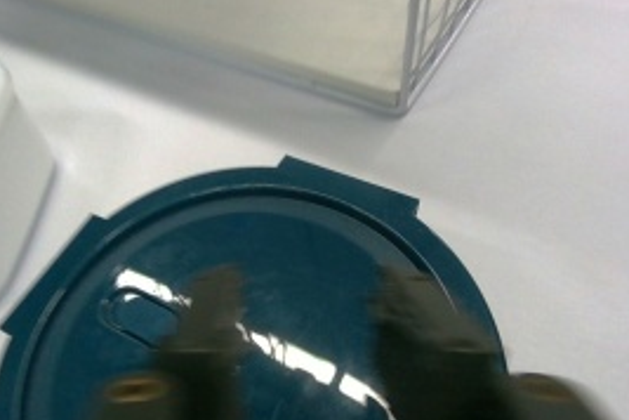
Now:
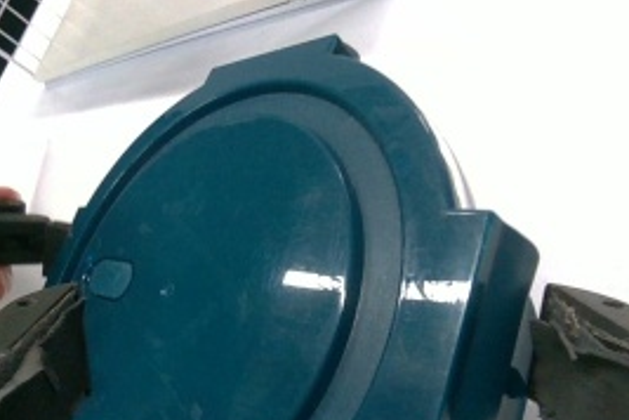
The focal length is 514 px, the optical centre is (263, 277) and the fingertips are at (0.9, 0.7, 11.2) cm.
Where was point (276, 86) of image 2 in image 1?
[358, 214]
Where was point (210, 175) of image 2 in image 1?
[280, 271]
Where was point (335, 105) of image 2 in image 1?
[415, 265]
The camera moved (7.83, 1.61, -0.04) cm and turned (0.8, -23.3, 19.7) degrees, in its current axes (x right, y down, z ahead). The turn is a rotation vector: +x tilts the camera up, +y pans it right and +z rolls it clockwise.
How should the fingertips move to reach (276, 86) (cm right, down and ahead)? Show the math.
Match in image 1: (358, 214)
Lens distortion: small
Corrected for the turn = (358, 214) rotated by (-0.8, 23.3, -19.7) degrees = (568, 138)
Disparity in x = 568 − 276 = 292 px
Pixels from centre = 568 − 263 = 305 px
Depth = (focal length × move right − pixels from centre × move ahead) / disparity = (514 × 7.83 − 305 × (-0.04)) / 292 = (4024.62 − (-12.2)) / 292 = 4036.82 / 292 = 13.8 cm
Right of the camera = (x − centre x) × depth / focal length = (276 − 263) × 13.8 / 514 = 0.3 cm
Down from the camera = (y − centre y) × depth / focal length = (86 − 277) × 13.8 / 514 = -5.1 cm
Offset = (right, down, depth) − fingertips = (0.3, -5.1, 13.8) − (0.9, 0.7, 11.2) = (-0.6, -5.8, 2.6) cm
Would the fingertips close on that exact spot? no
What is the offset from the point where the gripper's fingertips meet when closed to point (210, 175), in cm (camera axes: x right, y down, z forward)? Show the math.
Match in image 1: (280, 271)
Lens distortion: small
Corrected for the turn = (280, 271) rotated by (-0.8, 23.3, -19.7) degrees = (498, 233)
Disparity in x = 498 − 210 = 288 px
Pixels from centre = 498 − 263 = 235 px
Depth = (focal length × move right − pixels from centre × move ahead) / disparity = (514 × 7.83 − 235 × (-0.04)) / 288 = (4024.62 − (-9.4)) / 288 = 4034.02 / 288 = 14.0 cm
Right of the camera = (x − centre x) × depth / focal length = (210 − 263) × 14.0 / 514 = -1.4 cm
Down from the camera = (y − centre y) × depth / focal length = (175 − 277) × 14.0 / 514 = -2.8 cm
Offset = (right, down, depth) − fingertips = (-1.4, -2.8, 14.0) − (0.9, 0.7, 11.2) = (-2.3, -3.5, 2.8) cm
Would the fingertips close on that exact spot? no
